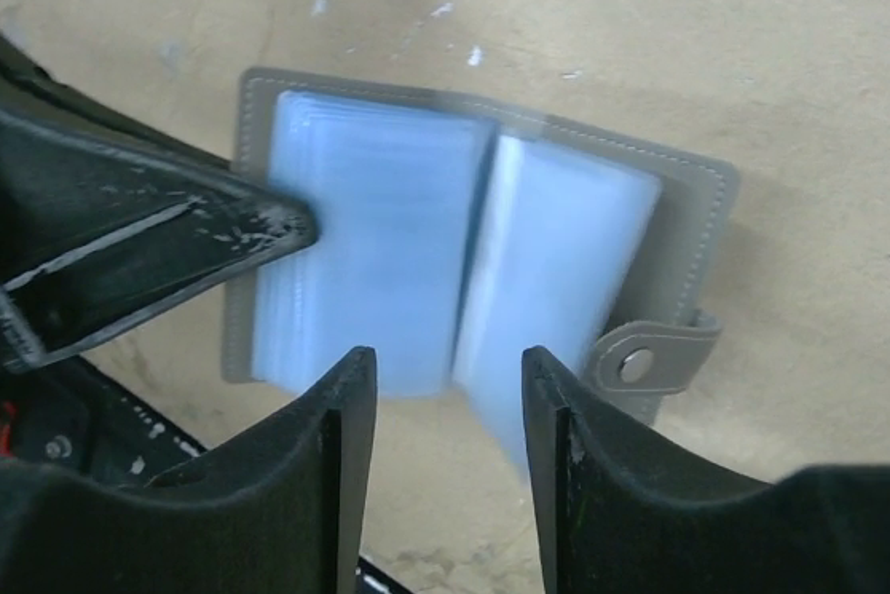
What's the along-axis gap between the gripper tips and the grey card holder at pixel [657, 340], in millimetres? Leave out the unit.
5

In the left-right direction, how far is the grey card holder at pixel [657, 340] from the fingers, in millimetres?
right 51

